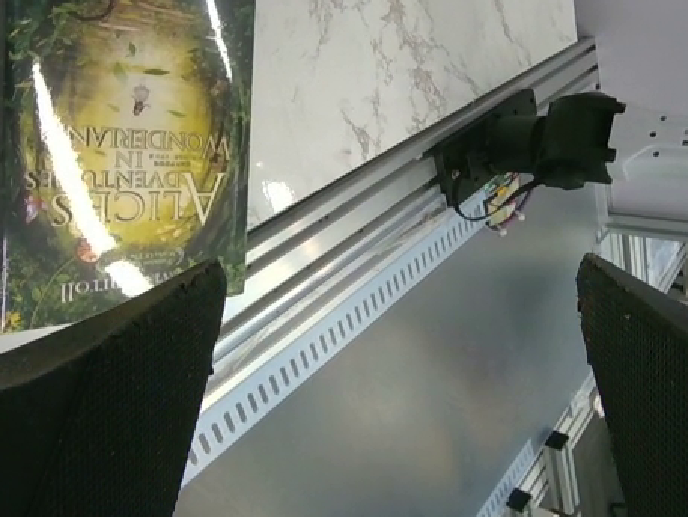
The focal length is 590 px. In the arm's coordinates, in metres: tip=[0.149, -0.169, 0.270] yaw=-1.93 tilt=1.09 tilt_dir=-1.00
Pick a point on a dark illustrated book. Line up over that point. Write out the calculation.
Dark illustrated book: at (128, 45)
Where the gripper would land: (48, 202)
Offset right in the image: about 0.045 m
Offset up in the image: about 0.087 m
Image right, in the arm's axes = (cos(yaw), sin(yaw)) = (cos(-1.93), sin(-1.93)) = (-0.352, -0.936)
Image up, in the arm's axes = (-sin(yaw), cos(yaw)) = (0.936, -0.352)
Move = offset right * image right + offset up * image up = 0.045 * (-0.352, -0.936) + 0.087 * (0.936, -0.352) = (0.066, -0.073) m
Goal = tip + move = (0.149, -0.169) + (0.066, -0.073) = (0.215, -0.242) m
Length of the move = sqrt(0.066^2 + (-0.073)^2) = 0.098 m
Lined up to begin with (within 0.02 m)? 0.098 >= 0.02, so no
